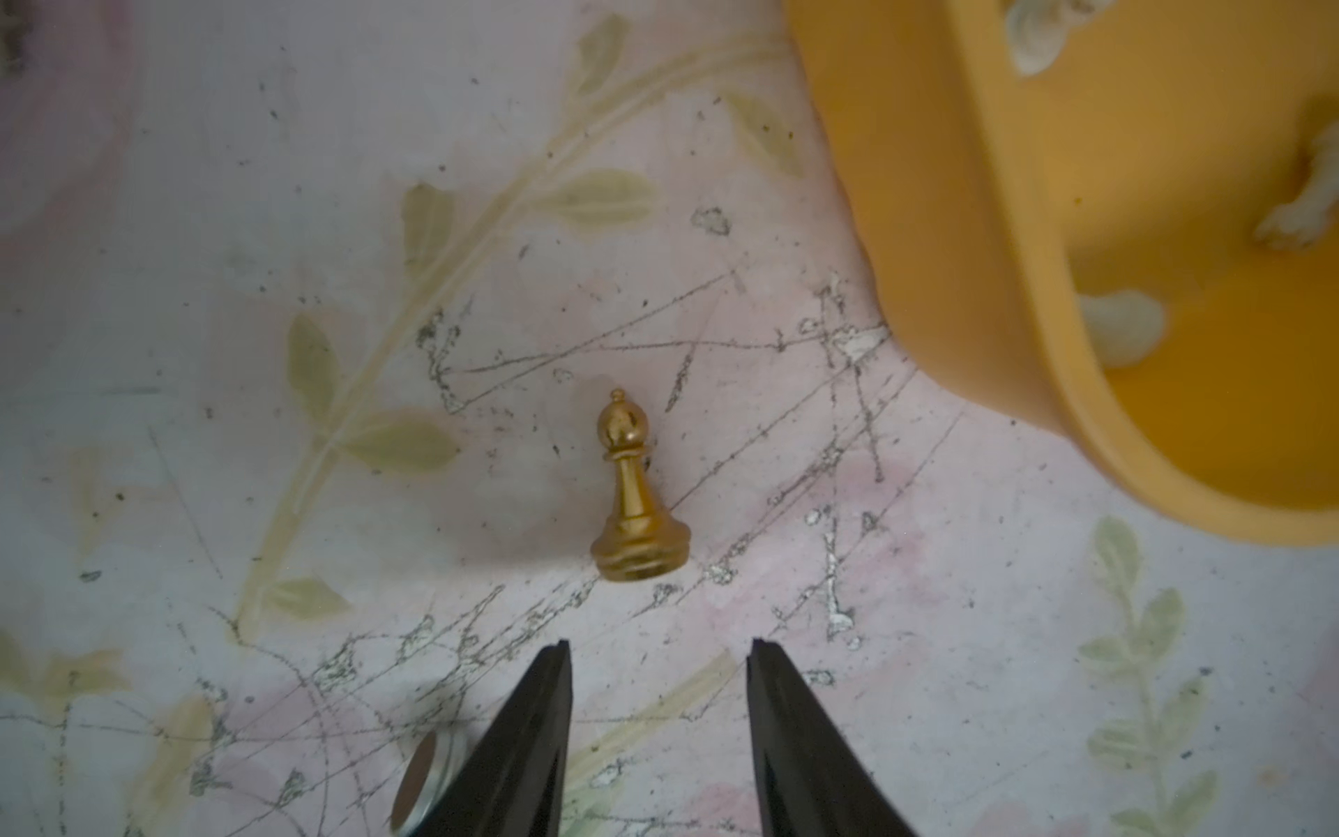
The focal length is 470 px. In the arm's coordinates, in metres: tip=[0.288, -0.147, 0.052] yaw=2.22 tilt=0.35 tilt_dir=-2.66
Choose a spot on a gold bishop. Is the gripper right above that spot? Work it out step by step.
Gold bishop: at (636, 500)
Where the gripper would land: (652, 578)
Error right in the picture ≈ -0.004 m
Error up in the picture ≈ 0.026 m
Picture right, in the arm's axes = (cos(yaw), sin(yaw)) = (cos(2.22), sin(2.22)) = (-0.605, 0.797)
Picture up, in the arm's axes = (-sin(yaw), cos(yaw)) = (-0.797, -0.605)
Move = error right · picture right + error up · picture up = -0.004 · (-0.605, 0.797) + 0.026 · (-0.797, -0.605) = (-0.018, -0.019) m
New position = tip + move = (0.288, -0.147) + (-0.018, -0.019) = (0.270, -0.166) m
Distance to move = √((-0.018)² + (-0.019)²) = 0.026 m
Lined up (within 0.02 m)? 0.026 ≥ 0.02, so no
